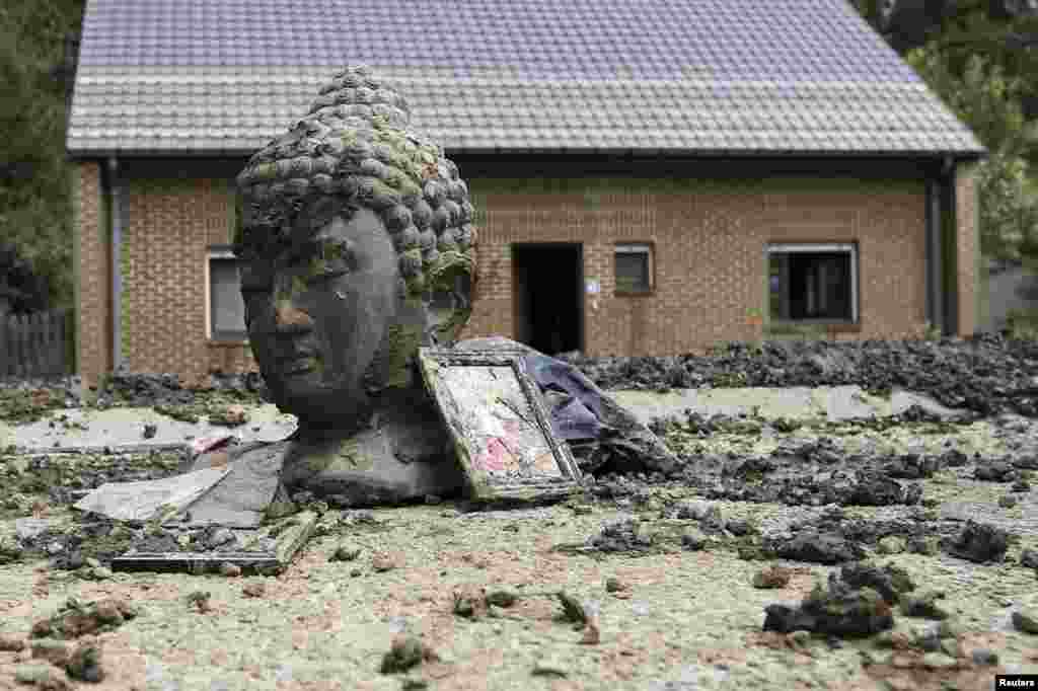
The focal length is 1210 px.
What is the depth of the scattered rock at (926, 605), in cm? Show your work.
Edge pixels: (900, 604), (943, 599)
True size ~ 12.6 cm
Apparent size = sqrt((943 - 900)**2 + (604 - 599)**2) = 43 px
Distance from the camera = focal length * true size / apparent size = 1210 * 12.6 / 43 = 354.6 cm
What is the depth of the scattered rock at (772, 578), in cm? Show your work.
Edge pixels: (753, 577), (791, 577)
True size ~ 12.2 cm
Apparent size = 791 - 753 = 38 px
Distance from the camera = focal length * true size / apparent size = 1210 * 12.2 / 38 = 388.5 cm
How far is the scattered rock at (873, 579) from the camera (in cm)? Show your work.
Edge pixels: (845, 564), (911, 591)
True size ~ 22.0 cm
Apparent size = sqrt((911 - 845)**2 + (591 - 564)**2) = 71 px
Distance from the camera = focal length * true size / apparent size = 1210 * 22.0 / 71 = 374.9 cm
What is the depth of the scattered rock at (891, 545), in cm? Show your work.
Edge pixels: (876, 545), (906, 545)
True size ~ 11.7 cm
Apparent size = 906 - 876 = 30 px
Distance from the camera = focal length * true size / apparent size = 1210 * 11.7 / 30 = 471.9 cm
